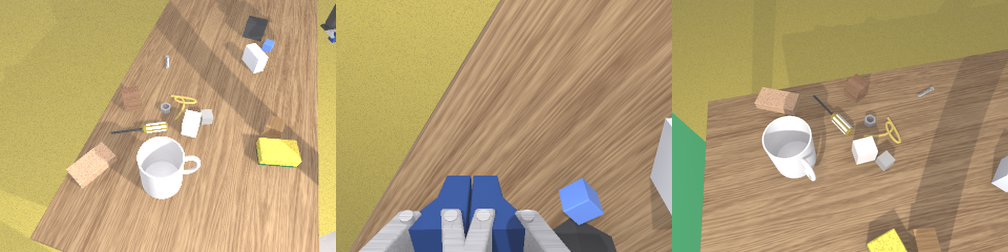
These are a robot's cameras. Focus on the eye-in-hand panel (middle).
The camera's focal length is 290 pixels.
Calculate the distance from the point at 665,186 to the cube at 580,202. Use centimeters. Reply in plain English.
Around 7.2 centimetres, point to point.
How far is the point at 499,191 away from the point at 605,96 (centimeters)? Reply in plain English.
Somewhere around 15.0 centimetres.
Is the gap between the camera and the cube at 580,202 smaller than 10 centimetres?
No.
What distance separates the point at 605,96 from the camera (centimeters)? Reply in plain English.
Approximately 22.8 centimetres.
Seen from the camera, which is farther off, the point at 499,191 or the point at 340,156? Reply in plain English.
The point at 340,156 is deeper.
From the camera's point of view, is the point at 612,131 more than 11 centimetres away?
Yes.
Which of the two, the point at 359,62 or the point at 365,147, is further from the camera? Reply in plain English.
Probably the point at 365,147.
